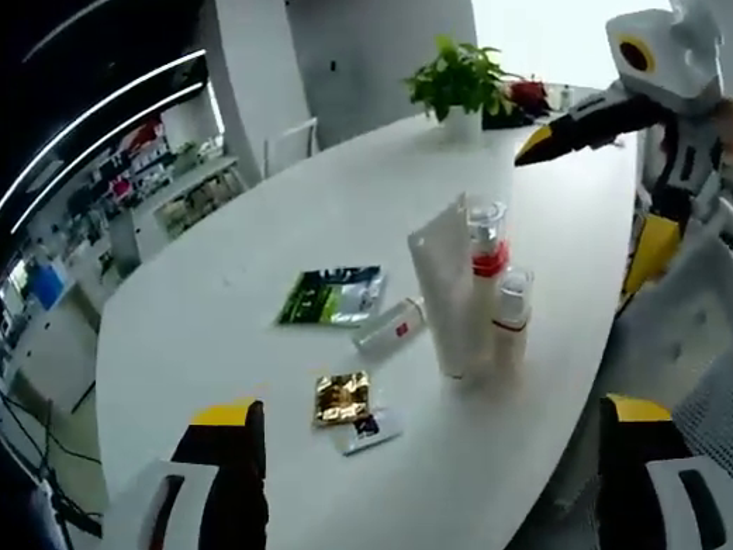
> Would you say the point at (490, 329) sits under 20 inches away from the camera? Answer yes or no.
Yes.
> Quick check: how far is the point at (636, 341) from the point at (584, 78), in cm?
Estimated: 217.0 centimetres.
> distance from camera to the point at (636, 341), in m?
Depth: 0.218 metres.
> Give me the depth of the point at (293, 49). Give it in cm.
I'd say 208.0 centimetres.
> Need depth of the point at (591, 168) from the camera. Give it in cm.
Looks like 56.9 centimetres.
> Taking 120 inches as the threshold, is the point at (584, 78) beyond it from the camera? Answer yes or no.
No.
